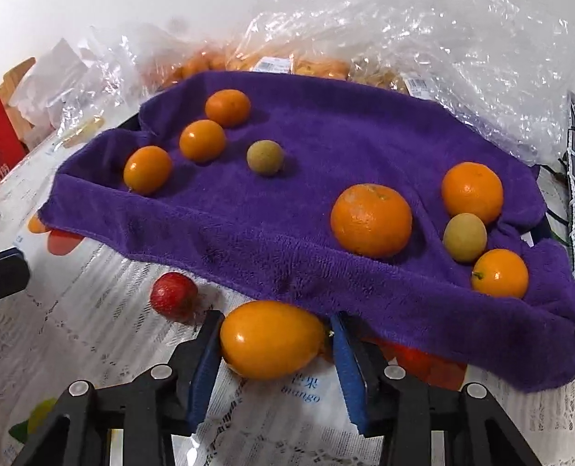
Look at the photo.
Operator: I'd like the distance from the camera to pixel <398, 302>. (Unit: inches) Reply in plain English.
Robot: In camera coordinates, pixel <398, 302> has a depth of 4.0 inches.
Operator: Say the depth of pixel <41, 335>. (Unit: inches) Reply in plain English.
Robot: The range from the camera to pixel <41, 335> is 4.4 inches.
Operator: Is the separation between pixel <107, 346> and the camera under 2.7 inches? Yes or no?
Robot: no
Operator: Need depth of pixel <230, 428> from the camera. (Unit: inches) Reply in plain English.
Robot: From where the picture was taken, pixel <230, 428> is about 3.7 inches away.
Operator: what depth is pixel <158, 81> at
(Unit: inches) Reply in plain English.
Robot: The distance between the lens and pixel <158, 81> is 12.4 inches.
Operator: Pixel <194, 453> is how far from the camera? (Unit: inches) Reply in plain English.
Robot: The depth of pixel <194, 453> is 3.4 inches.
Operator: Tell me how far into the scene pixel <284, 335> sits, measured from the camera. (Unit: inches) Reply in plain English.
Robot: The camera's distance to pixel <284, 335> comes out to 3.8 inches.
